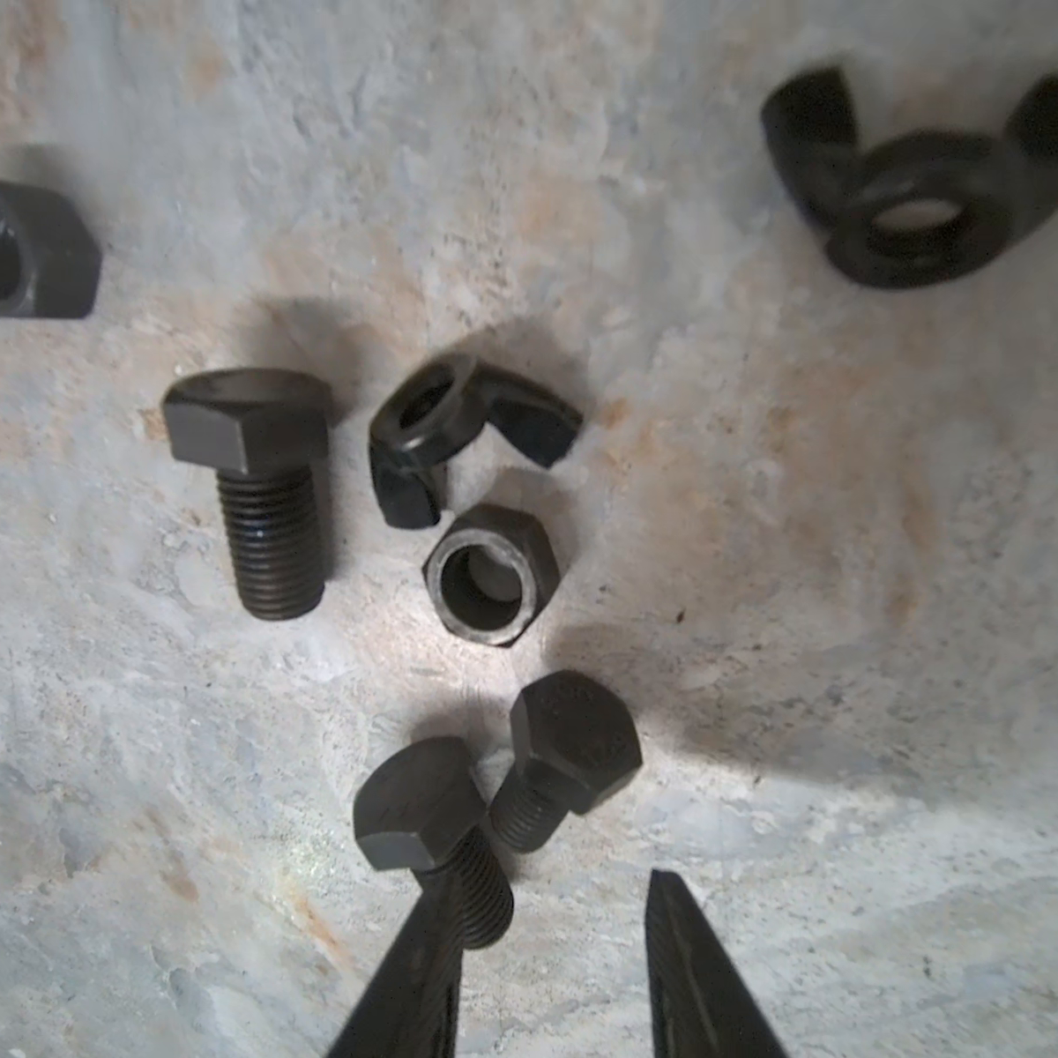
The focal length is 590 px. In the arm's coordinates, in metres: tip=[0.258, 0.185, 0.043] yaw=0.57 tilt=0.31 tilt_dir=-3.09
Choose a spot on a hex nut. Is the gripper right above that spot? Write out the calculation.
Hex nut: at (486, 589)
Where the gripper would land: (574, 826)
Offset right in the picture: about -0.019 m
Offset up in the picture: about 0.041 m
Picture right, in the arm's axes = (cos(yaw), sin(yaw)) = (cos(0.57), sin(0.57)) = (0.842, 0.540)
Picture up, in the arm's axes = (-sin(yaw), cos(yaw)) = (-0.540, 0.842)
Move = offset right * picture right + offset up * picture up = -0.019 * (0.842, 0.540) + 0.041 * (-0.540, 0.842) = (-0.038, 0.024) m
Goal = tip + move = (0.258, 0.185) + (-0.038, 0.024) = (0.220, 0.209) m
Distance to move = sqrt((-0.038)^2 + 0.024^2) = 0.045 m
Lined up (within 0.02 m)? 0.045 >= 0.02, so no
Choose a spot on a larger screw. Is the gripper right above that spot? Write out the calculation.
Larger screw: at (415, 802)
Where the gripper would land: (574, 826)
Offset right in the picture: about -0.029 m
Offset up in the picture: about 0.005 m
Picture right, in the arm's axes = (cos(yaw), sin(yaw)) = (cos(0.57), sin(0.57)) = (0.842, 0.540)
Picture up, in the arm's axes = (-sin(yaw), cos(yaw)) = (-0.540, 0.842)
Move = offset right * picture right + offset up * picture up = -0.029 * (0.842, 0.540) + 0.005 * (-0.540, 0.842) = (-0.027, -0.011) m
Goal = tip + move = (0.258, 0.185) + (-0.027, -0.011) = (0.231, 0.174) m
Distance to move = sqrt((-0.027)^2 + (-0.011)^2) = 0.029 m
Lined up (within 0.02 m)? 0.029 >= 0.02, so no
